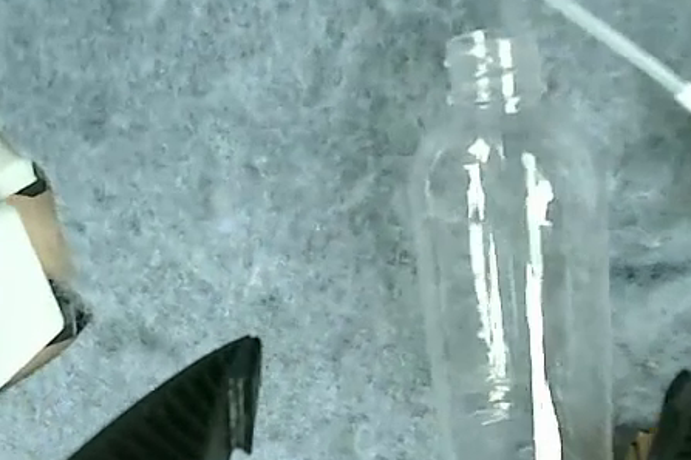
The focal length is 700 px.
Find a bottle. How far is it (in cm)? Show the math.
Position in the image: (507, 184)
Endpoints: (419, 285), (607, 278)
Span in the image = sqrt((607 - 419)^2 + (285 - 278)^2) = 188 px
Real span: about 4.7 cm
Distance from the camera = focal length * real span / span in the image = 700 * 4.7 / 188 = 17.5 cm
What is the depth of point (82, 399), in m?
0.247
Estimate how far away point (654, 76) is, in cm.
15.2
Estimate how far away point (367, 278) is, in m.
0.193
